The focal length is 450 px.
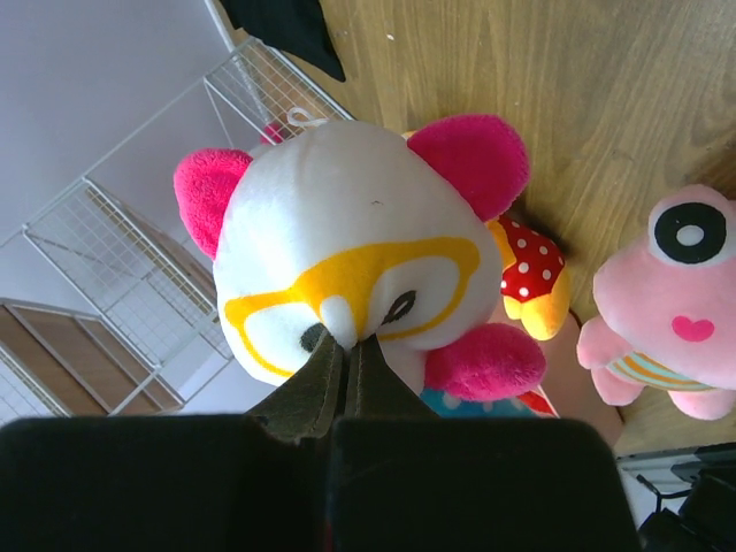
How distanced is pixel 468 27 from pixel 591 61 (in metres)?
0.082

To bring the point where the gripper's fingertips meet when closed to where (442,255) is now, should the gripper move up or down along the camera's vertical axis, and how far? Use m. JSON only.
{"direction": "up", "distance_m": 0.027}

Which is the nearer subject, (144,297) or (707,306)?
(707,306)

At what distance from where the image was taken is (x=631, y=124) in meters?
0.250

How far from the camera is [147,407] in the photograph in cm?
57.3

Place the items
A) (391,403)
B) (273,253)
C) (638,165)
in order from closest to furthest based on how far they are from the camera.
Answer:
(391,403), (273,253), (638,165)

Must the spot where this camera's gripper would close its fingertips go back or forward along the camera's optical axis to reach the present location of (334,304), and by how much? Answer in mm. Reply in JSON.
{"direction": "back", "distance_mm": 25}

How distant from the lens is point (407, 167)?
135mm

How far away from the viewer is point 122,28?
504 mm

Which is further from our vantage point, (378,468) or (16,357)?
(16,357)

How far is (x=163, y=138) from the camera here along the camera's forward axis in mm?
627

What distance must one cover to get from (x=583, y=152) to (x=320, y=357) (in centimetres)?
25.4

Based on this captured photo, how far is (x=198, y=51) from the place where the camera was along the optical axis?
0.586 meters

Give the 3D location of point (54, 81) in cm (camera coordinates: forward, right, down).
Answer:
(48.6, -34.5, -21.5)

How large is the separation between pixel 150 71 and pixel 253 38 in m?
0.157

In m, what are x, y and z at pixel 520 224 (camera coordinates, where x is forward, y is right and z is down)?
(0.383, 0.127, -0.046)

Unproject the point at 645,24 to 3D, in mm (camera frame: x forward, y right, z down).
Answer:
(205, 127, -117)

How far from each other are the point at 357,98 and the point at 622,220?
274mm

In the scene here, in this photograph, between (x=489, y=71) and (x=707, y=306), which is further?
(x=489, y=71)

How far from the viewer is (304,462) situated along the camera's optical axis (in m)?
0.050

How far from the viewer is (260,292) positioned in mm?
138

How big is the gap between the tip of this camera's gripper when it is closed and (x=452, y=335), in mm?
34

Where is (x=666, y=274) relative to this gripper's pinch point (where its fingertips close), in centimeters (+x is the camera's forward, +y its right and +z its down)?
(6.6, 14.8, -2.2)

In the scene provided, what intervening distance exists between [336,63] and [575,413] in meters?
0.450

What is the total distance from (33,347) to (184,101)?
363 millimetres

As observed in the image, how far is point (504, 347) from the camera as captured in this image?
147 mm

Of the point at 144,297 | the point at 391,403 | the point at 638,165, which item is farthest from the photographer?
the point at 144,297
